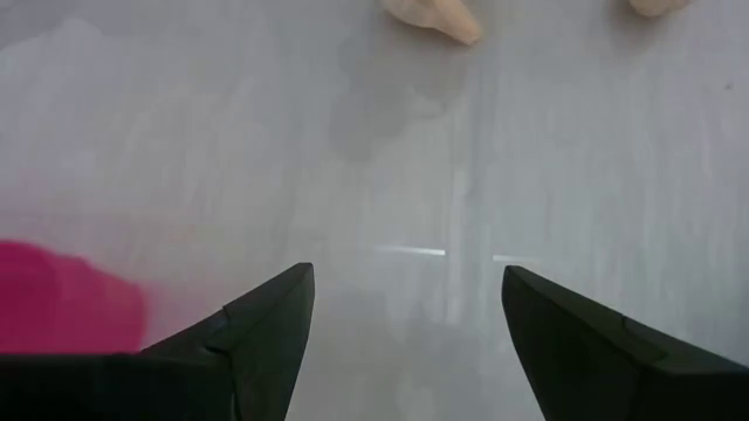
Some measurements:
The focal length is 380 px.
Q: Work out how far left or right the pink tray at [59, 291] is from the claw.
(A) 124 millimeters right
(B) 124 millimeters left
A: B
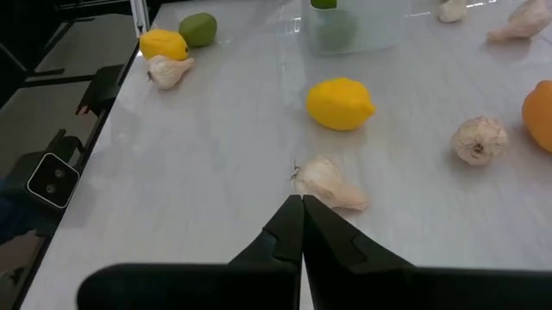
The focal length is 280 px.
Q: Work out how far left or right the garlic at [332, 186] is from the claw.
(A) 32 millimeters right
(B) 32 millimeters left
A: A
